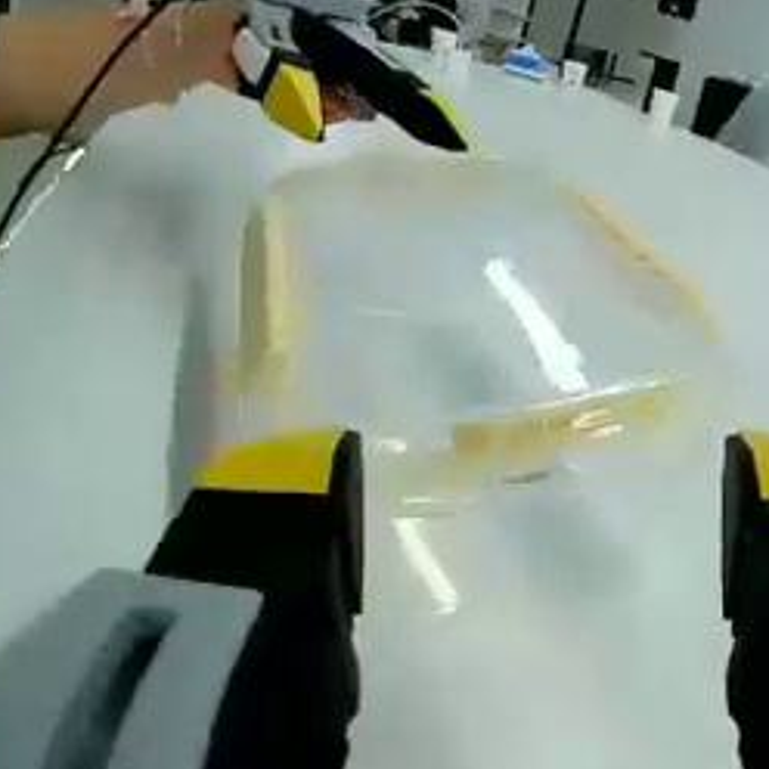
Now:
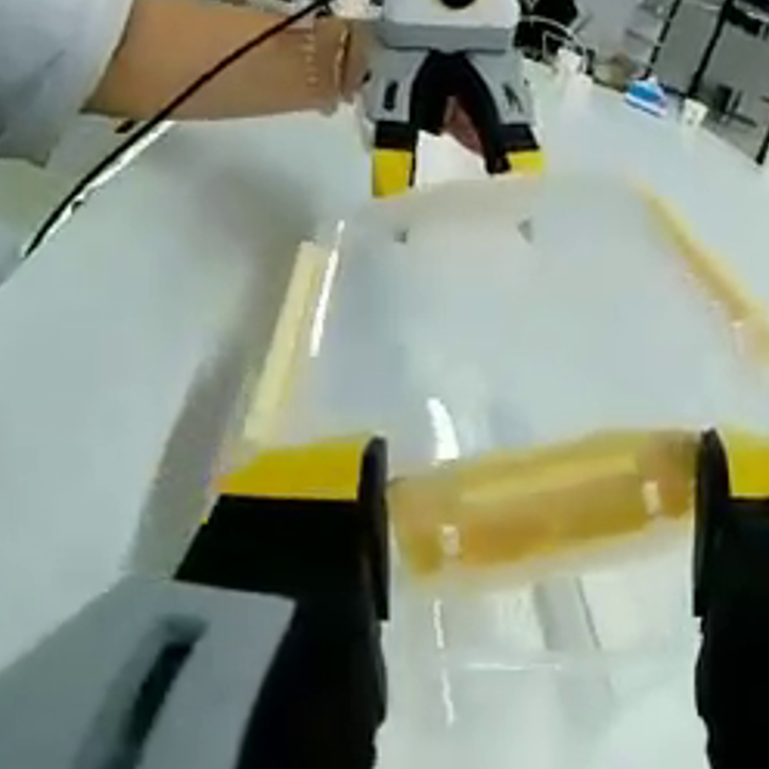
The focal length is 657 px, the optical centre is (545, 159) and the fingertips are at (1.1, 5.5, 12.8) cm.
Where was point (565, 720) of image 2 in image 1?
[559, 591]
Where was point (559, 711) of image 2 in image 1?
[552, 585]
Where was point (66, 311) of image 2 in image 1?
[27, 324]
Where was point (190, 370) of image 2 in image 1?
[166, 363]
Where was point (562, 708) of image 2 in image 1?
[555, 582]
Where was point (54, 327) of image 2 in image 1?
[19, 340]
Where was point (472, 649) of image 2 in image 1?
[462, 554]
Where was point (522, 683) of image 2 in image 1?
[515, 576]
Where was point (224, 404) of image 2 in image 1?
[206, 387]
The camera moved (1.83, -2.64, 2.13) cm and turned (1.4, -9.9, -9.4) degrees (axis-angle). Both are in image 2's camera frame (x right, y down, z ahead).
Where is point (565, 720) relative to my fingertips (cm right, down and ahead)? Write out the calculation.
Same point in image 1: (559, 591)
Lens distortion: too large to triangulate
Depth by eye ≈ 16.0 cm
Right of the camera ≈ 0.7 cm
Down from the camera ≈ 18.9 cm
From the fingertips = (right, down, depth) - fingertips = (0.7, 18.9, 16.0) - (1.1, 5.5, 12.8) = (-0.4, 13.4, 3.2) cm
Between the fingers? no
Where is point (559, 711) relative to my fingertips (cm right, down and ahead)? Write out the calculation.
Same point in image 1: (552, 585)
Lens distortion: too large to triangulate
Depth by eye ≈ 16.3 cm
Right of the camera ≈ 0.5 cm
Down from the camera ≈ 18.7 cm
From the fingertips = (right, down, depth) - fingertips = (0.5, 18.7, 16.3) - (1.1, 5.5, 12.8) = (-0.6, 13.2, 3.5) cm
Between the fingers? no
